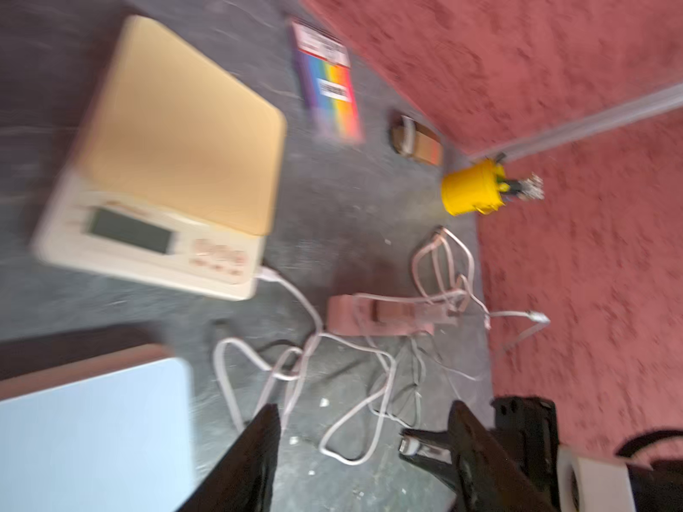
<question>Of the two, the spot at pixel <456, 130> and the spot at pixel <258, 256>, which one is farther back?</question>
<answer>The spot at pixel <456, 130>.</answer>
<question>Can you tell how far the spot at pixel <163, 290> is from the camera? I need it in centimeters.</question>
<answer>~23 centimetres.</answer>
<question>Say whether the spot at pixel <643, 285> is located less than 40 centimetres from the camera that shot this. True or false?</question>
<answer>False.</answer>
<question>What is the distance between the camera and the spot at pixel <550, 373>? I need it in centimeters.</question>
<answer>~71 centimetres.</answer>
